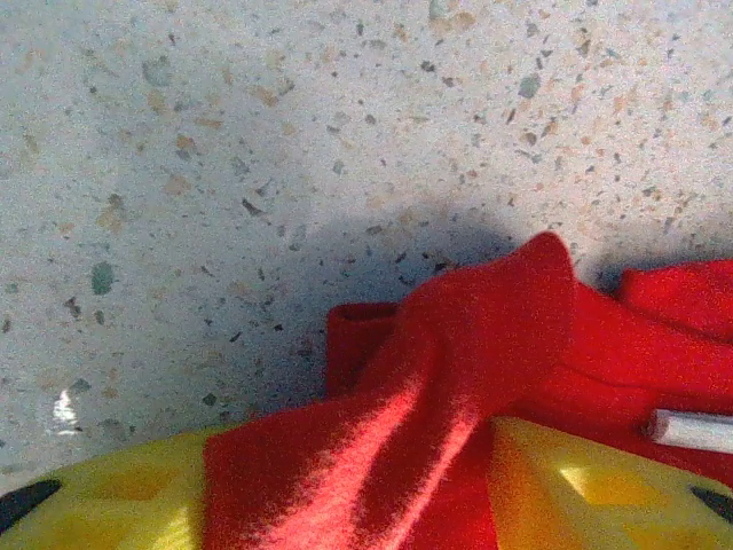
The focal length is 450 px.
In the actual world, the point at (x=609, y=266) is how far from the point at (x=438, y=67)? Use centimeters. About 6.5 centimeters apart.
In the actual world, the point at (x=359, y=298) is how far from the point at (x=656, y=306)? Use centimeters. About 6.7 centimeters apart.
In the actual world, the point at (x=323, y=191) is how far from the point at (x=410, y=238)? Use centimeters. About 2.0 centimeters apart.
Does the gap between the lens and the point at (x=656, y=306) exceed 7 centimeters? yep
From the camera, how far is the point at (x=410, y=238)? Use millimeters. Somewhere near 88 millimeters.
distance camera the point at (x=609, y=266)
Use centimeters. 10.8 centimeters, roughly.
